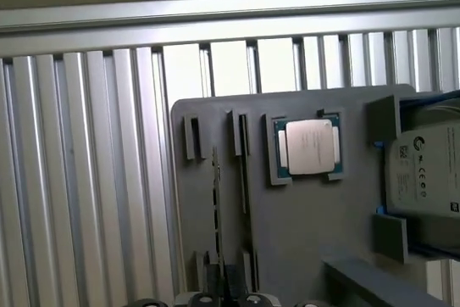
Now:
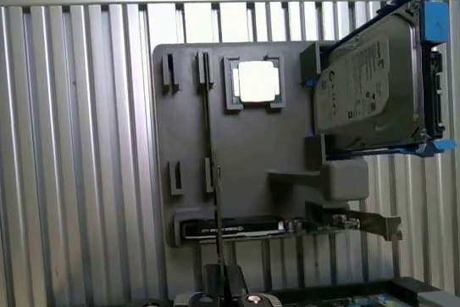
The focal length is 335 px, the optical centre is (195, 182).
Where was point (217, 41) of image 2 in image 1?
[254, 88]
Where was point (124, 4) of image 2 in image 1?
[133, 48]
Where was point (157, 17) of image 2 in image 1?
[175, 61]
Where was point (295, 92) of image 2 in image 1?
[359, 156]
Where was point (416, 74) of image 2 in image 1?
out of view
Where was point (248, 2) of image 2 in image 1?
[295, 37]
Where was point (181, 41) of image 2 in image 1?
[208, 89]
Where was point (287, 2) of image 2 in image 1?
[346, 34]
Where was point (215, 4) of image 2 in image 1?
[251, 41]
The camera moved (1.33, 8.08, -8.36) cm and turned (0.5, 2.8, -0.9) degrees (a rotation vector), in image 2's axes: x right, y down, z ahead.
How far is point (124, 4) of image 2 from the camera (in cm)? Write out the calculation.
In image 1: (133, 48)
Lens distortion: small
Without the rotation = (133, 48) rotated by (-0.5, -2.8, 0.9) degrees = (118, 49)
Disparity in y = 49 - 4 = 45 px
Pixels from centre = 49 - 182 = -133 px
Depth = (focal length × move down - pixels from centre × move ahead) / disparity = (335 × 8.08 - (-133) × (-8.36)) / 45 = (2706.8 - 1111.88) / 45 = 1594.92 / 45 = 35.4 cm
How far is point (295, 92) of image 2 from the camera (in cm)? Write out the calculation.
In image 1: (359, 156)
Lens distortion: small
Without the rotation = (359, 156) rotated by (-0.5, -2.8, 0.9) degrees = (339, 162)
Disparity in y = 162 - 92 = 70 px
Pixels from centre = 162 - 182 = -20 px
Depth = (focal length × move down - pixels from centre × move ahead) / disparity = (335 × 8.08 - (-20) × (-8.36)) / 70 = (2706.8 - 167.2) / 70 = 2539.6 / 70 = 36.3 cm
